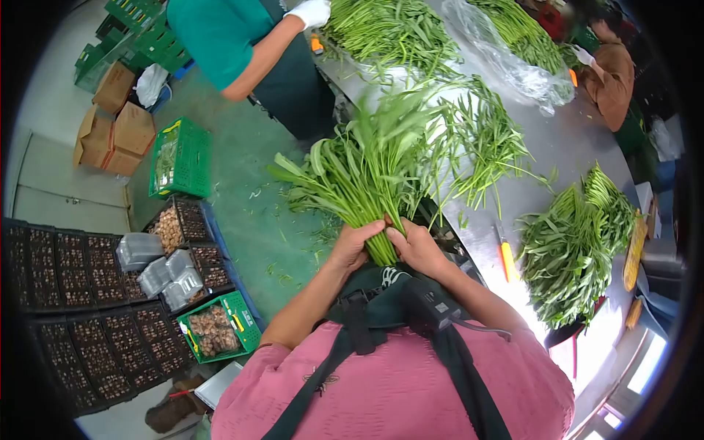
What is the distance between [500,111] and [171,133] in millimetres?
2238

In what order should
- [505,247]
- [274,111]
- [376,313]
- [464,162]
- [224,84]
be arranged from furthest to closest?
[274,111] → [464,162] → [505,247] → [224,84] → [376,313]

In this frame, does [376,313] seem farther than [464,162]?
No

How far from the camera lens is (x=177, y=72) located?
1835mm

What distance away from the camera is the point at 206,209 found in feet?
5.037

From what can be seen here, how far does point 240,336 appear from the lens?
3.546 feet

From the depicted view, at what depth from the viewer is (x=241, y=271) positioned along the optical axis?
1507 millimetres

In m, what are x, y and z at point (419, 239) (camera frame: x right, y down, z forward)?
(0.125, 0.048, 0.378)

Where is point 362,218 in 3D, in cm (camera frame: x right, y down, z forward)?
(2.7, 1.2, 42.3)

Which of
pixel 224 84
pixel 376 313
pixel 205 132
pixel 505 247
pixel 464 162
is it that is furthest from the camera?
pixel 205 132

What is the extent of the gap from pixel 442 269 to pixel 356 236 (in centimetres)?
16.4

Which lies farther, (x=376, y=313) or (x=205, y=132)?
(x=205, y=132)

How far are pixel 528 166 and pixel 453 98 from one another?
321 mm

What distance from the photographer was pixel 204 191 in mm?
1584

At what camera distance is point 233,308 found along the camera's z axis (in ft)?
3.811

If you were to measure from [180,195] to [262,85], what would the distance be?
1340 mm

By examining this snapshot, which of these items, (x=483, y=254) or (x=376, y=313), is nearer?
(x=376, y=313)

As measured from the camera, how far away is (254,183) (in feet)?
5.245

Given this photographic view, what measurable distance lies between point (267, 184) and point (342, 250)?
4.358 feet

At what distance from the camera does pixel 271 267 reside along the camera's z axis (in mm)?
1481

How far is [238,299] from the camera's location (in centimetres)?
126.5

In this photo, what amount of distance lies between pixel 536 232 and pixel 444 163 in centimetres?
34.8

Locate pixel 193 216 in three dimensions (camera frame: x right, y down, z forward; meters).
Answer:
(-1.121, 0.034, 1.363)
